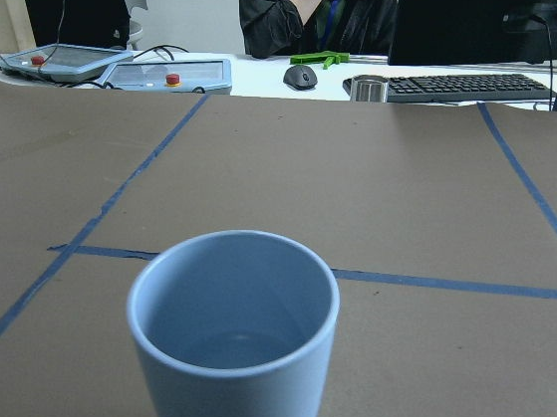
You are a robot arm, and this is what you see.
- Say which is more distant from the camera: pixel (43, 248) or pixel (469, 176).
(1) pixel (469, 176) (2) pixel (43, 248)
- (1)
- What depth would a depth sensor at the camera report for pixel (282, 278)?
(1) 20.5 cm (2) 35.4 cm
- (1)
- Now determine: pixel (70, 8) or pixel (88, 182), which is farther from the camera?
(1) pixel (88, 182) (2) pixel (70, 8)
- (2)
- Less than 17 cm from the camera: is that where pixel (385, 265) is?
(1) No (2) Yes
- (1)
- I want to know how far pixel (136, 227) is from the camera.
(1) 72.3 cm (2) 39.7 cm (3) 240.0 cm (4) 131.8 cm
- (2)
